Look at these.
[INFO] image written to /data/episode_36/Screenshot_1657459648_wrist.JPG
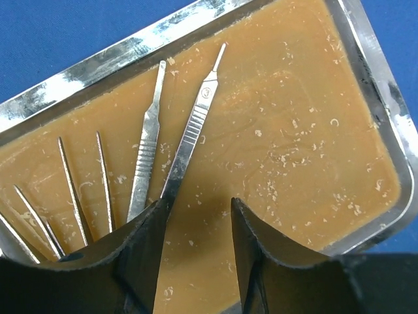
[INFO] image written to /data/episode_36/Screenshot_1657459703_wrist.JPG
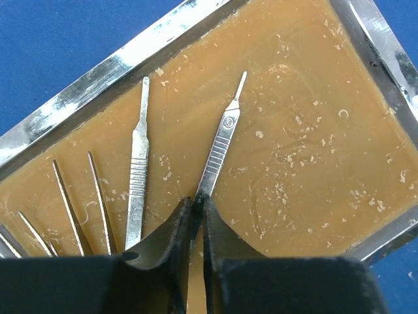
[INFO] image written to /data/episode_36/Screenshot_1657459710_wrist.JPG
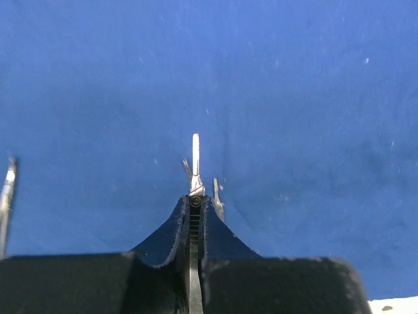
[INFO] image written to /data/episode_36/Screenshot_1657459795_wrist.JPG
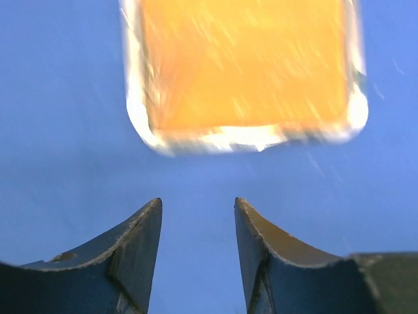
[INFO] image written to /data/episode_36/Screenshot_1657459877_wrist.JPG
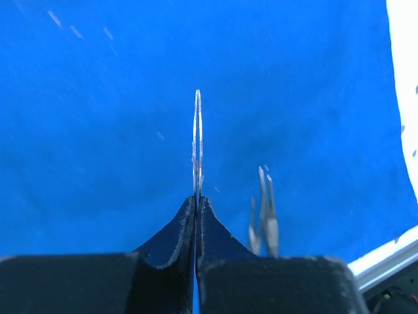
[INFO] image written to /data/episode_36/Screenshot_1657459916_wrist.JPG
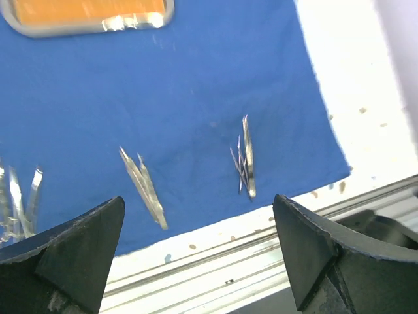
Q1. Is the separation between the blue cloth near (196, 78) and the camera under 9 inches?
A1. no

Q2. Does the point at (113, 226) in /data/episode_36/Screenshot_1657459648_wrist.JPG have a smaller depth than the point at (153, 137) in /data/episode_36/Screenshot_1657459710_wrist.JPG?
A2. yes

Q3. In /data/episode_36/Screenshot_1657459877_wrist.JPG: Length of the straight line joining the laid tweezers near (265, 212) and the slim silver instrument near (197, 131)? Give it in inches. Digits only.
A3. 4.3

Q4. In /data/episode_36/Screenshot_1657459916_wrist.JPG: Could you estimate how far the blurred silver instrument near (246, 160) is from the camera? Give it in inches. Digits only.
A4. 17.6

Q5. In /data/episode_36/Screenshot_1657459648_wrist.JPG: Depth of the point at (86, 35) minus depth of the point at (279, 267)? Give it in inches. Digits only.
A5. 3.5

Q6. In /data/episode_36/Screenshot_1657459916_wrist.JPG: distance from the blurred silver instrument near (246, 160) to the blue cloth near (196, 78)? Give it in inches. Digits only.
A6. 6.6

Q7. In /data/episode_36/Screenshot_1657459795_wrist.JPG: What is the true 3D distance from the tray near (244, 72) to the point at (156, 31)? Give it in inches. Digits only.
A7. 4.1

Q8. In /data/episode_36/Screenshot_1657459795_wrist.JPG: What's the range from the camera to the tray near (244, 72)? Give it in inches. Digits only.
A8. 11.2

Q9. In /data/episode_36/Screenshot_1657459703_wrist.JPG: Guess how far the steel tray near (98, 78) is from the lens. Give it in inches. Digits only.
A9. 5.2

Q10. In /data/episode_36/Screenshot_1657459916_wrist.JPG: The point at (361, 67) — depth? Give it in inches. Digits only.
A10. 21.4

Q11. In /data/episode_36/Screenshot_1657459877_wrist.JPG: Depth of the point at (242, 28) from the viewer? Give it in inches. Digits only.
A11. 8.5

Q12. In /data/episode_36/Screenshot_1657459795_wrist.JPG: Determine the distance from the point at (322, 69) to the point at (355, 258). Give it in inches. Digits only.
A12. 12.0

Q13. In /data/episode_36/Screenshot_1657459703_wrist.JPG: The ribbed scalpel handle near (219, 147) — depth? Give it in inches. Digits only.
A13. 5.9

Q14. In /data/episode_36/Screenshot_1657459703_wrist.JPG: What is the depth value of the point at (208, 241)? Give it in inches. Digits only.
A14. 3.4

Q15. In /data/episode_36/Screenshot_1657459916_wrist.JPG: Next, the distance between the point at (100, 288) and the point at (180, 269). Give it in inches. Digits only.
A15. 12.3

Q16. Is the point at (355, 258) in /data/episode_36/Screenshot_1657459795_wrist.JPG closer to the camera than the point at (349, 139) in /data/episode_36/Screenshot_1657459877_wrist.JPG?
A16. yes

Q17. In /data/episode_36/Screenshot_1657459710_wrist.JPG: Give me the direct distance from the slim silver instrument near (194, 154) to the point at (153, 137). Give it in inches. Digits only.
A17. 1.3

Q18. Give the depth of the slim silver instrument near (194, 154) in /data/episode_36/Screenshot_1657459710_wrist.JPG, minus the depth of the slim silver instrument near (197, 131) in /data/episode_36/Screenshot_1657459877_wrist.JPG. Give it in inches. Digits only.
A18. -1.4

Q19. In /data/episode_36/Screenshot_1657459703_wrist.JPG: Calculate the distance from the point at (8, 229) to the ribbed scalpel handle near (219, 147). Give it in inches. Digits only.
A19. 5.2

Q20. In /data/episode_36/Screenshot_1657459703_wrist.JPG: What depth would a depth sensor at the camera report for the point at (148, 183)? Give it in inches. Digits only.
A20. 5.9

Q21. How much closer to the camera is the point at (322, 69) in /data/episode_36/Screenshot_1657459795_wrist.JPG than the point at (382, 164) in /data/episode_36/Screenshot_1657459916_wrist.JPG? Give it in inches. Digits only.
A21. 9.3

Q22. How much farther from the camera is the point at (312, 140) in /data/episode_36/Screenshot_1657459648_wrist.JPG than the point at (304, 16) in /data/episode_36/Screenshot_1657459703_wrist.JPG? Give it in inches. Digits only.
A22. 0.9

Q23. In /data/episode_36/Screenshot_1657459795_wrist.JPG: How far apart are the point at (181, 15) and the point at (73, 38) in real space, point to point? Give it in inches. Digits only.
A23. 4.6

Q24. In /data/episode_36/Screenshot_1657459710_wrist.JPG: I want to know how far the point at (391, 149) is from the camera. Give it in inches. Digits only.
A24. 8.3

